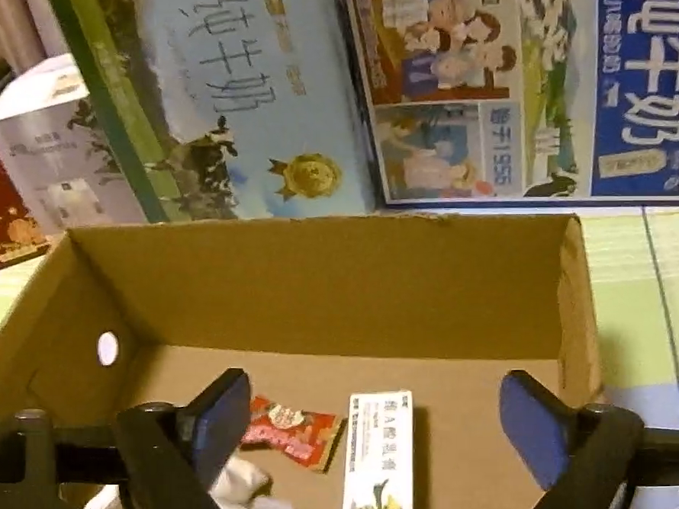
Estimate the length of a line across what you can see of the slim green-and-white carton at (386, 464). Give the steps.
Real size ≈ 3.9 cm
Endpoints: (345, 464), (413, 464)
Apparent size = 413 − 345 = 68 px
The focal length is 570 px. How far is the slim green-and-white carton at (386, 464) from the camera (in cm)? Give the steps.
Distance = focal length × real size / apparent size = 570 × 3.9 / 68 = 32.7 cm
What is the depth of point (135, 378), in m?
0.42
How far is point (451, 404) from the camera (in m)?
0.36
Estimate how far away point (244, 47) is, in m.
0.38
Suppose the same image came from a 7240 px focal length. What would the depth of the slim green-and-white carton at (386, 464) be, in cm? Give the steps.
Distance = focal length × real size / apparent size = 7240 × 3.9 / 68 = 415.2 cm
